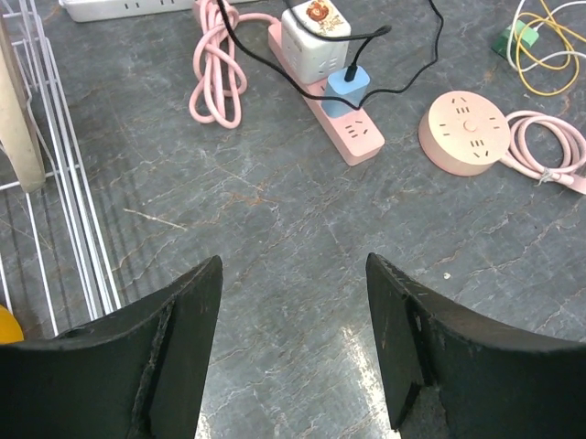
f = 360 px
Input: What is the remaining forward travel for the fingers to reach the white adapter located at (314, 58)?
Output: 28.0 centimetres
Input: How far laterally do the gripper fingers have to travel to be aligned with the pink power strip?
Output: 6.4 centimetres right
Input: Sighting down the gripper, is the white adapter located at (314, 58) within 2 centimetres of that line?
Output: no
